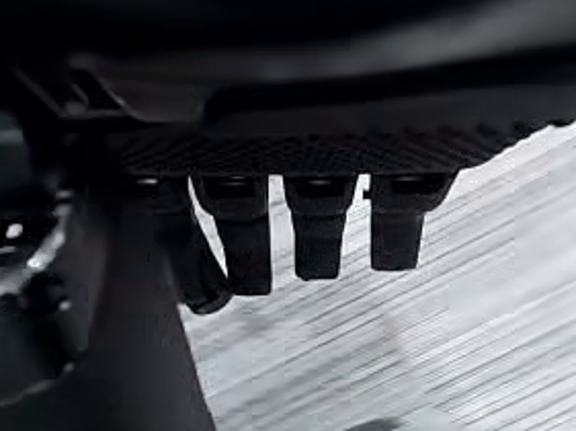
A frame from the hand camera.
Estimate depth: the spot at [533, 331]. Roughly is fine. About 61 cm
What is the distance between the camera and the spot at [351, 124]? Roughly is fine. About 6 cm
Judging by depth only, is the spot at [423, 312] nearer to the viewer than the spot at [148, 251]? No
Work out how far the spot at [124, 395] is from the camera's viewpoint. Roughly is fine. About 6 cm
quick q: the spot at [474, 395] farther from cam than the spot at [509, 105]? Yes
